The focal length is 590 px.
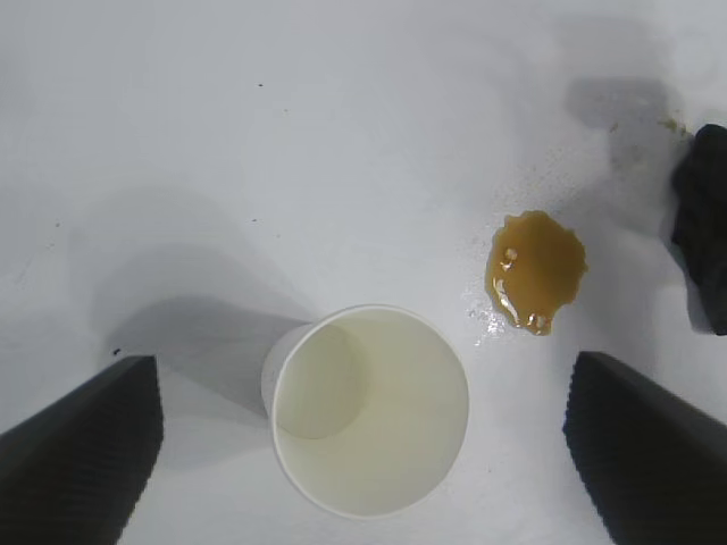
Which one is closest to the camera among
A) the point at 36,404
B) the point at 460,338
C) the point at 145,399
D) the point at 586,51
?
the point at 145,399

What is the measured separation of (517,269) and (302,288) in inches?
4.27

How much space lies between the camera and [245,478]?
0.244 metres

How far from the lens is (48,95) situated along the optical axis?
0.748 ft

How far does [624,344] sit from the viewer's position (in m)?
0.310

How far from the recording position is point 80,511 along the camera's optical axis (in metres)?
0.092

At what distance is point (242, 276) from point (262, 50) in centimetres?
10.0

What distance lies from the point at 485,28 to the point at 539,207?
0.094 meters

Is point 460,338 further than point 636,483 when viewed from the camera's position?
Yes

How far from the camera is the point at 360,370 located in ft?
0.867

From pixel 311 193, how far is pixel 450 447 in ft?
0.405

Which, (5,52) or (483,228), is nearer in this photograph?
(5,52)

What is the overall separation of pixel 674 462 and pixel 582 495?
0.782 feet

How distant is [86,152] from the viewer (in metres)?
0.231

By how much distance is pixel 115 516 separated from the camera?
0.104m

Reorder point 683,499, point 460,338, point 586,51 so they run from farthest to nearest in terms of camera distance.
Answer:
point 586,51 > point 460,338 > point 683,499

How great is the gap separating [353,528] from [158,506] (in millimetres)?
83

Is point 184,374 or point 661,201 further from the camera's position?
point 661,201

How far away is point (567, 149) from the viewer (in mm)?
307

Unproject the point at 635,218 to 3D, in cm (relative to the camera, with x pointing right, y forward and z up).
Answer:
(14.1, 31.4, 2.1)

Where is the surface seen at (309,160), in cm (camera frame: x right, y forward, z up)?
(-2.8, 26.3, 4.3)

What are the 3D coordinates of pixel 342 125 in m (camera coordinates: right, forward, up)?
(-0.013, 0.269, 0.061)

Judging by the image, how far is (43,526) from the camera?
8.1 cm
